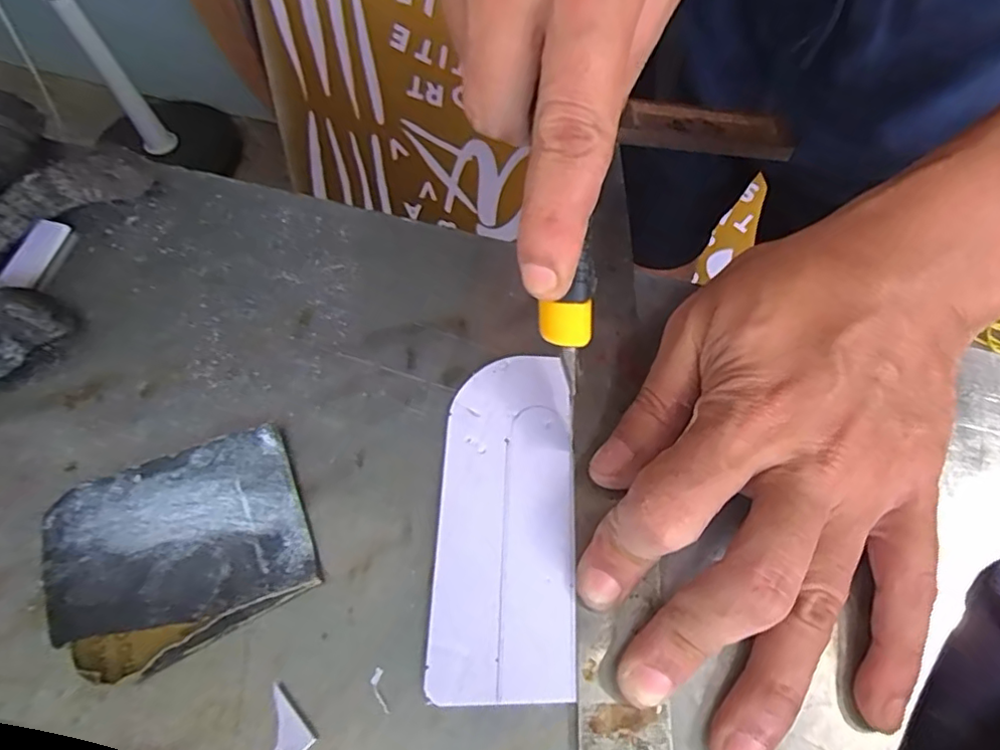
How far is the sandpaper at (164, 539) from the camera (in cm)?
18.3
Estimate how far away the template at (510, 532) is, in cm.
19.3
